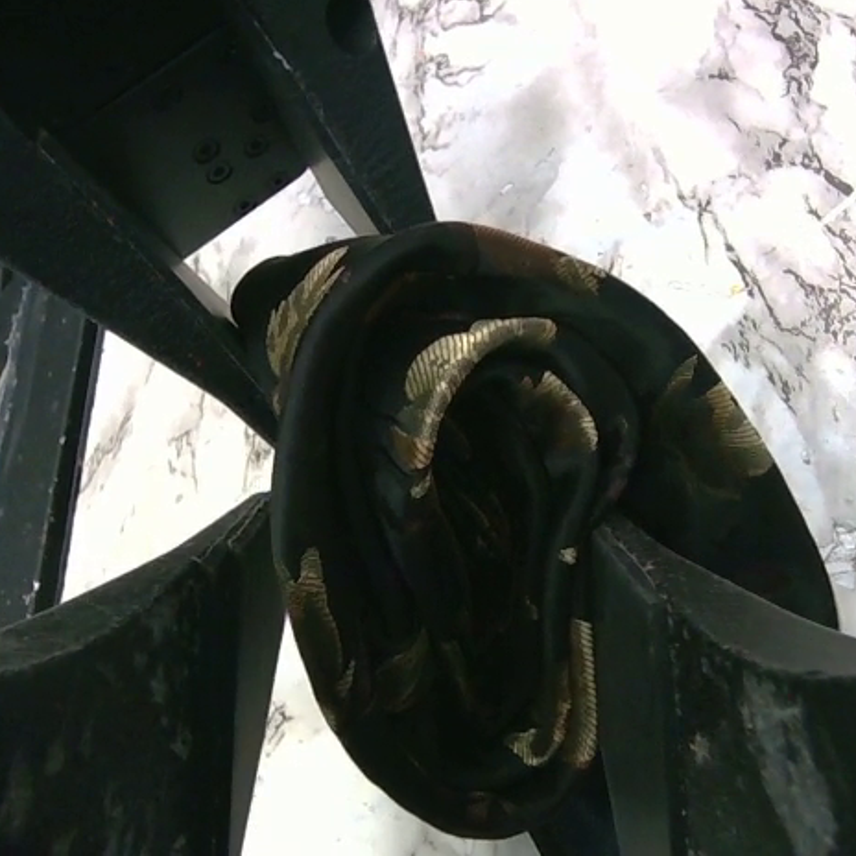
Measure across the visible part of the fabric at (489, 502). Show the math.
Real size ≈ 7.6 cm
Edge pixels: (286, 601), (726, 388)
Size in the image = √((726 - 286)² + (601 - 388)²) = 489 px
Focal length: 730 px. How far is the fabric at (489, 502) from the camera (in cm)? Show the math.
Depth = focal length × real size / size in the image = 730 × 7.6 / 489 = 11.3 cm
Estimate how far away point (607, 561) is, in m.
0.111
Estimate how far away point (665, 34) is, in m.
0.211
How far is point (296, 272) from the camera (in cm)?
12.1
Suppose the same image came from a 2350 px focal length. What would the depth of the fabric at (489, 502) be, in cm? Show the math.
Depth = focal length × real size / size in the image = 2350 × 7.6 / 489 = 36.5 cm
